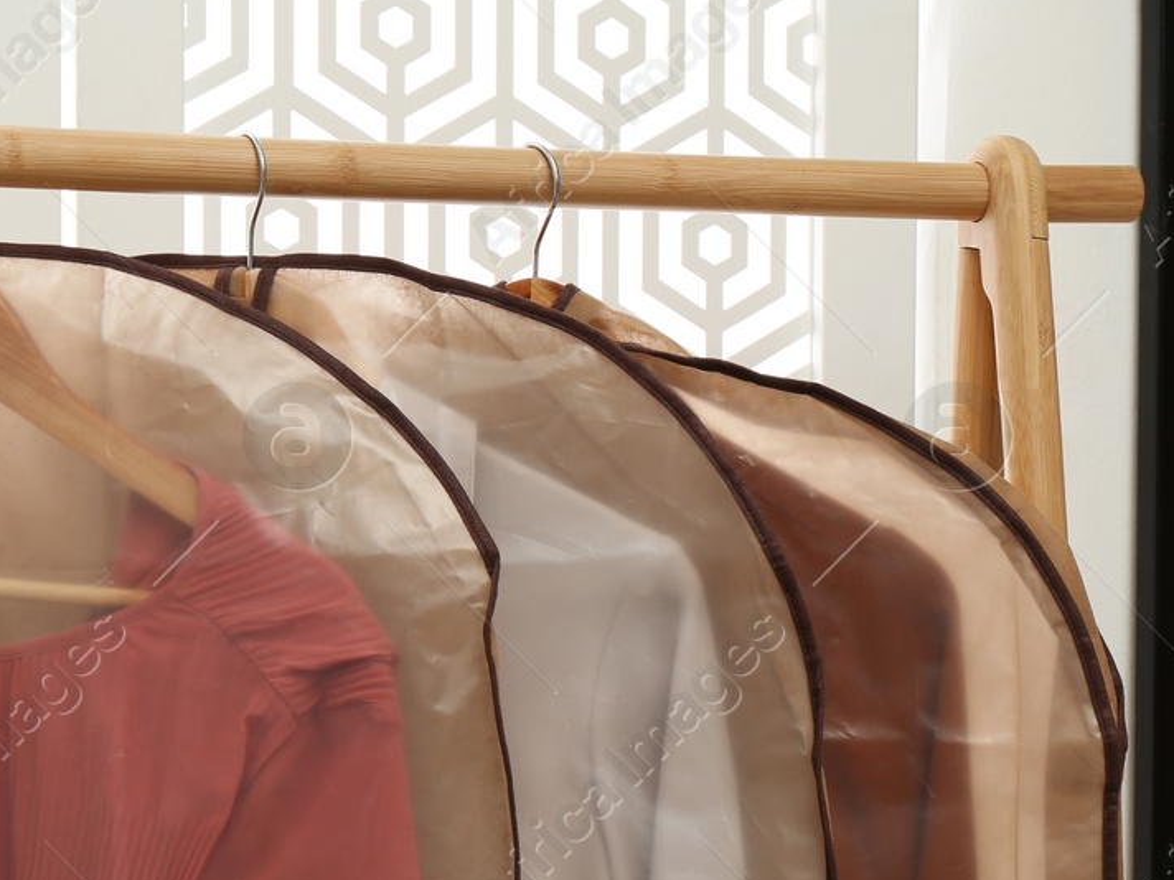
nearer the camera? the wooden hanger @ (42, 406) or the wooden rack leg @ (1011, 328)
wooden hanger
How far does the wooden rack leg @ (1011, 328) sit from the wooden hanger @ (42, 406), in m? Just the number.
0.559
